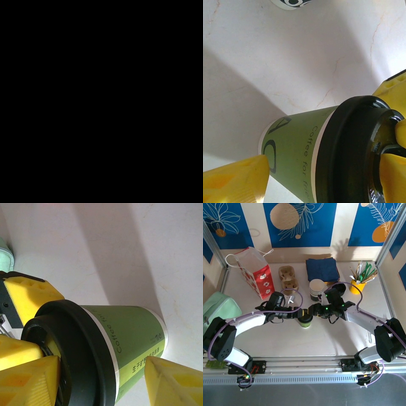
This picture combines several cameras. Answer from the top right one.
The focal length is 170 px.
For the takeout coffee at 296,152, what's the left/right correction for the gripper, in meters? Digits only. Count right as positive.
-0.017
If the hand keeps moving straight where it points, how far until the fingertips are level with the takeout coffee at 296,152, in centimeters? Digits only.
1.3
